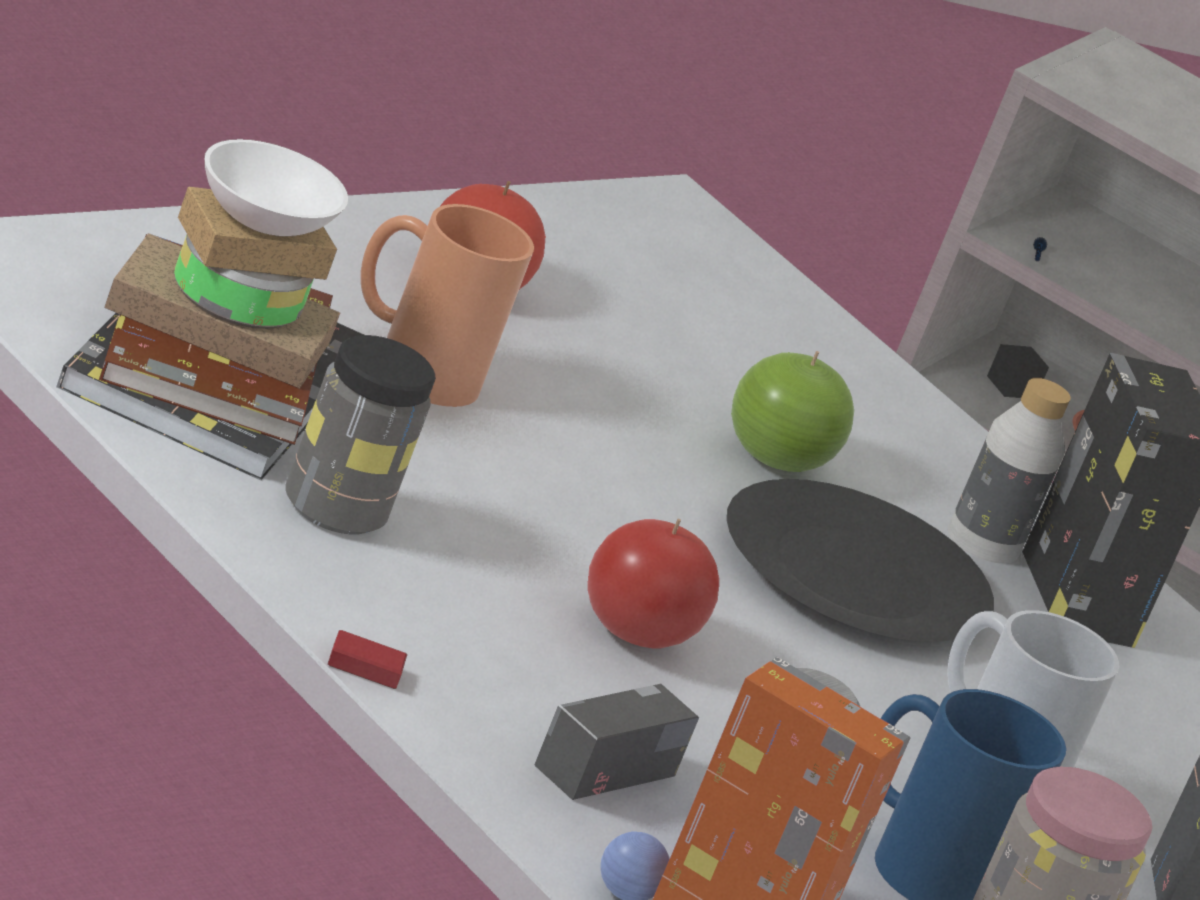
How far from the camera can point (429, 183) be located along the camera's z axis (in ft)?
18.474

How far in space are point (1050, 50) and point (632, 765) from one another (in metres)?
3.651

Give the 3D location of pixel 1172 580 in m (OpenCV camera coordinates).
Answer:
(0.511, 0.116, 4.626)

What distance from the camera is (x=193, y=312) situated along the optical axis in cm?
325.7

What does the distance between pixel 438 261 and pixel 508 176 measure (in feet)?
7.813

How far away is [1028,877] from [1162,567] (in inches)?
19.68

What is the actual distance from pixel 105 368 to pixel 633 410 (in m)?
0.415

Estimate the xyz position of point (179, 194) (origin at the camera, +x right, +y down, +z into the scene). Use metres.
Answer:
(-0.438, -0.266, 5.405)

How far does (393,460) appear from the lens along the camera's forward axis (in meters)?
3.168

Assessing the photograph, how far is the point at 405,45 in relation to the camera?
5922mm

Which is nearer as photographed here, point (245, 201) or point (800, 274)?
point (245, 201)

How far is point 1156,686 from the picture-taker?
3381 millimetres

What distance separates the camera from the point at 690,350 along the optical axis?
357.3 centimetres

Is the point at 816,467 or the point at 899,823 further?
the point at 816,467

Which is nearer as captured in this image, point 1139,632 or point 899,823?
point 899,823

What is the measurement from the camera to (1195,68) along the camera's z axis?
6.695m

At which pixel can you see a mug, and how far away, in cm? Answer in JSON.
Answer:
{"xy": [961, 790], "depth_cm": 300.9}

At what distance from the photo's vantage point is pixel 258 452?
320.8cm
